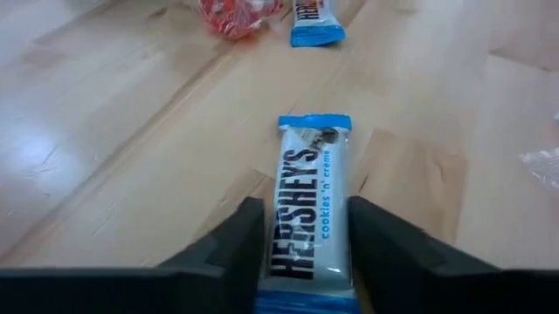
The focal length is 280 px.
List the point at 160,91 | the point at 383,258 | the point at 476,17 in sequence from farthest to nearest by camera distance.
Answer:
the point at 476,17 > the point at 160,91 > the point at 383,258

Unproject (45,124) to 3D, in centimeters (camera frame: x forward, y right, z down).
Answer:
(11.8, -9.9, -1.5)

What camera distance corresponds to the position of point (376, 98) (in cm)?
12.0

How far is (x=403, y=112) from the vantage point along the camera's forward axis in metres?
0.115

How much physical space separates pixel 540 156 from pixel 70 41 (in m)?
0.222

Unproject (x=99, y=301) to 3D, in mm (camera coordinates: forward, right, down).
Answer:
(36, -24, 18)

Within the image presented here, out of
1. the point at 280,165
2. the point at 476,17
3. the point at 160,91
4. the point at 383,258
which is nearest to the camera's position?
the point at 383,258

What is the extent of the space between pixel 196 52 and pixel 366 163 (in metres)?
0.099

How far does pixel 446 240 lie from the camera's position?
86 mm

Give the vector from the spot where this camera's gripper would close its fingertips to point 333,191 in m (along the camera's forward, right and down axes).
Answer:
(-0.011, 0.008, -0.008)

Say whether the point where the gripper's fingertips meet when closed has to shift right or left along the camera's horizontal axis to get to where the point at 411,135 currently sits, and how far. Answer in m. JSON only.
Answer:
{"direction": "right", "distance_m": 0.040}

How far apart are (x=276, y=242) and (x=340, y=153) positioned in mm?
40

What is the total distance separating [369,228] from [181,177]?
6.6 centimetres

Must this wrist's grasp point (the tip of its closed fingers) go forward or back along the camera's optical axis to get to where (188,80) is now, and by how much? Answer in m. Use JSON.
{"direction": "forward", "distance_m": 0.020}

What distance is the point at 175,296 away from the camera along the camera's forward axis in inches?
1.43

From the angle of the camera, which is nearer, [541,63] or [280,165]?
[280,165]

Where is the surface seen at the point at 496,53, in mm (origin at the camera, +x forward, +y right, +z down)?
(134, 103, -51)

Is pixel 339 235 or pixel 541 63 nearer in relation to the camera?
pixel 339 235

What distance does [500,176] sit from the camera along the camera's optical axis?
97 millimetres

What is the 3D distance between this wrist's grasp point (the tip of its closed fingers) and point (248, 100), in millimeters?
52

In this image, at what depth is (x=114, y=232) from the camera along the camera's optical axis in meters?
0.089

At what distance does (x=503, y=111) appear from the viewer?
0.114m

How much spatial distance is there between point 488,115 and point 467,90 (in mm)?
15

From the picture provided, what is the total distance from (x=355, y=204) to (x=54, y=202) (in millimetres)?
102

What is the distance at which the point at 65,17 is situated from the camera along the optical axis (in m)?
0.164

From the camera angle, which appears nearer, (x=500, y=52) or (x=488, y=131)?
(x=488, y=131)

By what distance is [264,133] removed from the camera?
0.112 meters
